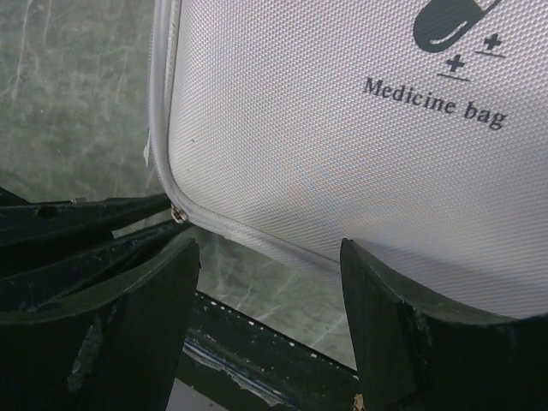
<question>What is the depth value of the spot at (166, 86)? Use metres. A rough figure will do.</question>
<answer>~0.17 m</answer>
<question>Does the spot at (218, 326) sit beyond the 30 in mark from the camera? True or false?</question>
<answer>false</answer>
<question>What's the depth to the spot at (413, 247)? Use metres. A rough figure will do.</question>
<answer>~0.14 m</answer>
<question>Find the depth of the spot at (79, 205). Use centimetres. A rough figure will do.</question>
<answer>~19 cm</answer>
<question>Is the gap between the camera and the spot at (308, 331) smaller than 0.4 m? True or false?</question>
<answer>true</answer>
